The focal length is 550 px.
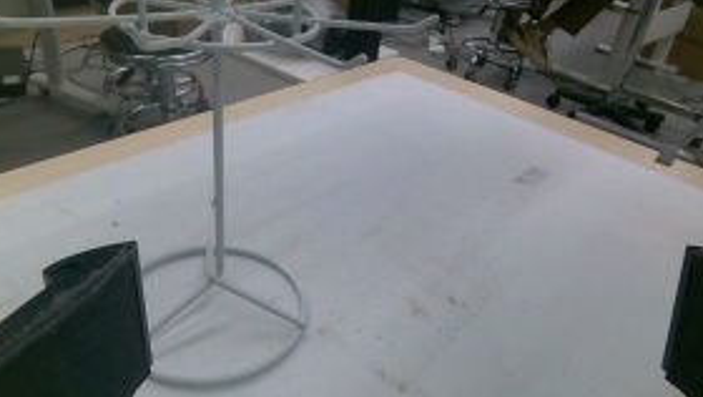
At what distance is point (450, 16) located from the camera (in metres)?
3.460

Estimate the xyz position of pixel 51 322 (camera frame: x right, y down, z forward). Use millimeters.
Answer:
(-36, 15, 64)

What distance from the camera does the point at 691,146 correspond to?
2.138m

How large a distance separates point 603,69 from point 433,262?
8.659 feet

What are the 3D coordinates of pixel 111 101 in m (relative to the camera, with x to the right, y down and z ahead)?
(-0.848, -0.340, 1.950)

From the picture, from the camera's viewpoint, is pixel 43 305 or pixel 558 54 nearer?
pixel 43 305

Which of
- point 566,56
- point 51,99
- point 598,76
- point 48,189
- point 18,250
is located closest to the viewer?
point 18,250

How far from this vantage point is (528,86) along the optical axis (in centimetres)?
284.5

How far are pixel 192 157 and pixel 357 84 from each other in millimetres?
309

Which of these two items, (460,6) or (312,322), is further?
(460,6)

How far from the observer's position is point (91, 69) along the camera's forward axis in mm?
2261

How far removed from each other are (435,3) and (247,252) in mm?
3401

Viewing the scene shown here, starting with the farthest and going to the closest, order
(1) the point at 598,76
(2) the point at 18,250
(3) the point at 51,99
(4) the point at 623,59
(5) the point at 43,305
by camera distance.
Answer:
(1) the point at 598,76, (4) the point at 623,59, (3) the point at 51,99, (2) the point at 18,250, (5) the point at 43,305

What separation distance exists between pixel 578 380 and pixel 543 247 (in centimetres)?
15.5

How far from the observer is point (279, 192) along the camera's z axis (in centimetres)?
52.7

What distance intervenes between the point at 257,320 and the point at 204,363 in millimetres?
51

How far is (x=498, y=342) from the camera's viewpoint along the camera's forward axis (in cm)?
38.7

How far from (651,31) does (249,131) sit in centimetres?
275.2

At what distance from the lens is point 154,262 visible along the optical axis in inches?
16.33

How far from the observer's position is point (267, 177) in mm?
545

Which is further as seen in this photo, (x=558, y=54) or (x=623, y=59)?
(x=558, y=54)

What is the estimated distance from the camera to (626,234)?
0.529m

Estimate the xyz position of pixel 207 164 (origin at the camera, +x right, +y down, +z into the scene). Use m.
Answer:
(-0.146, -0.034, 0.554)
